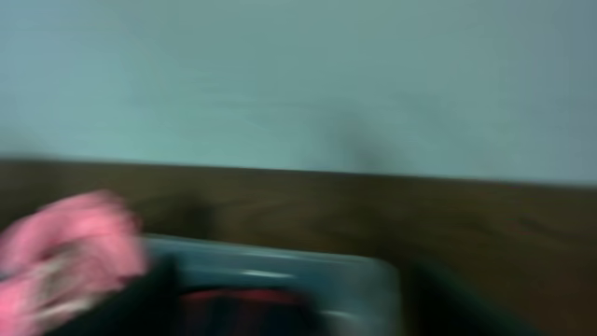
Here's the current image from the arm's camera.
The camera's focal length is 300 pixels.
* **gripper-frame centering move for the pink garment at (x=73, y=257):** Left 20.5 cm; down 11.9 cm.
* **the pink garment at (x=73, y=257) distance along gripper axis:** 14.2 cm.
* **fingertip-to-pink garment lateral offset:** Left 20.5 cm.
